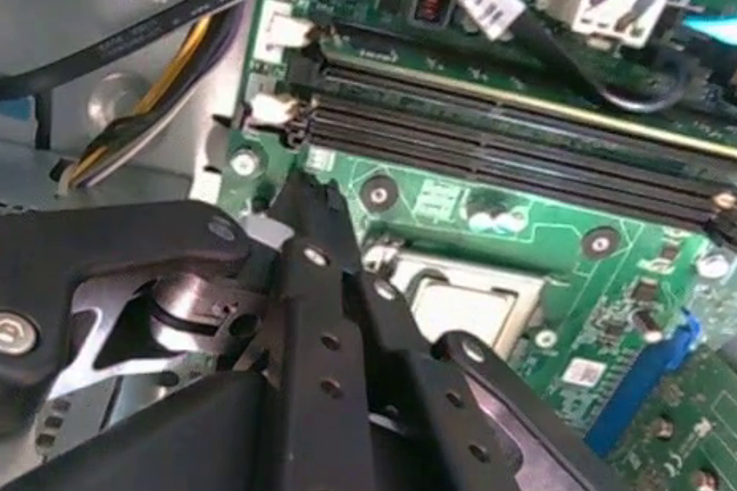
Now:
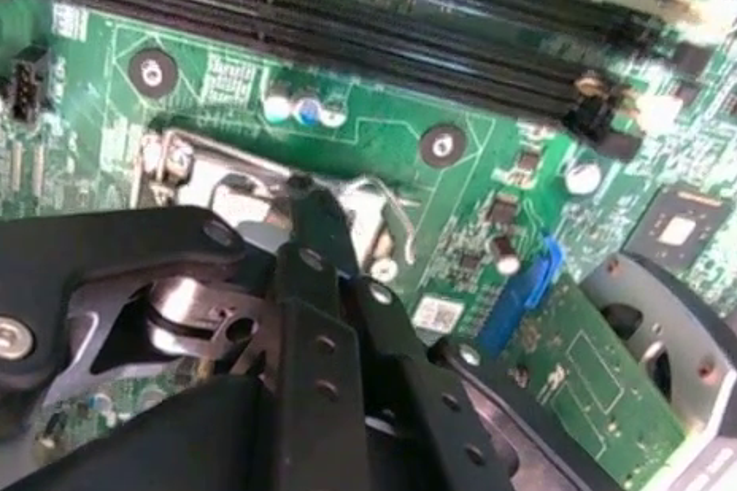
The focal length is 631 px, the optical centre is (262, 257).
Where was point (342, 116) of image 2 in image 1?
[523, 223]
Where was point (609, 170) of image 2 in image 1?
[733, 260]
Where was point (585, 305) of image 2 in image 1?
[725, 370]
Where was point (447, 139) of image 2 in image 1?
[604, 238]
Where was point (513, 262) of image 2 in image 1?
[656, 333]
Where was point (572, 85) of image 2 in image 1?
[710, 199]
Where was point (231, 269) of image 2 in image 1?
on the gripper
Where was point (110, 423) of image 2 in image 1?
hidden
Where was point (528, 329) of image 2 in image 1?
[669, 387]
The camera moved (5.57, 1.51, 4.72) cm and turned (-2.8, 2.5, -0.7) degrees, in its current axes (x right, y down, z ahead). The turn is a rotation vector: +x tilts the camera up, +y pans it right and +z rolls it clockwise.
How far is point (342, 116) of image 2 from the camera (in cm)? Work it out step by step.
Same point in image 1: (523, 223)
Lens distortion: small
Without the rotation = (523, 223) rotated by (2.8, -2.5, 0.7) degrees = (493, 196)
Shift in x = 493 - 342 = 151 px
Pixels from centre = 493 - 262 = 231 px
Depth = (focal length × move right - pixels from centre × move ahead) / shift = (631 × 5.57 - 231 × 4.72) / 151 = (3514.67 - 1090.32) / 151 = 2424.35 / 151 = 16.1 cm
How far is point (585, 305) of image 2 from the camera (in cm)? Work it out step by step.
Same point in image 1: (725, 370)
Lens distortion: too large to triangulate
Estimated depth ≈ 15.1 cm
